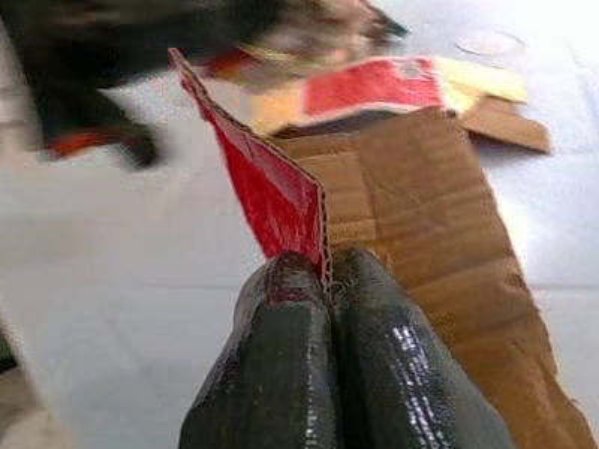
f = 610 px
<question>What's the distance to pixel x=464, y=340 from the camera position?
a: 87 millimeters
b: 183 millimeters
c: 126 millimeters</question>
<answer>c</answer>
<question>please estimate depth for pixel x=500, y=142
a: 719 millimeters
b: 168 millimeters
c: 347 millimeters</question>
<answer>c</answer>
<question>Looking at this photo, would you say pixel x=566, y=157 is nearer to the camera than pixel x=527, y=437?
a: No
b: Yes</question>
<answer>a</answer>
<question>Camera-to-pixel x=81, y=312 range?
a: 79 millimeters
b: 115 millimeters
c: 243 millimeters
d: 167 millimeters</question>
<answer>c</answer>
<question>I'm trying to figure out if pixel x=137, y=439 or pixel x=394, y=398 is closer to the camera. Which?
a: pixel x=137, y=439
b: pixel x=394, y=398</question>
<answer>b</answer>
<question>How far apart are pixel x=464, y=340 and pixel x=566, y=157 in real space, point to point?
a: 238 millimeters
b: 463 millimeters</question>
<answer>a</answer>
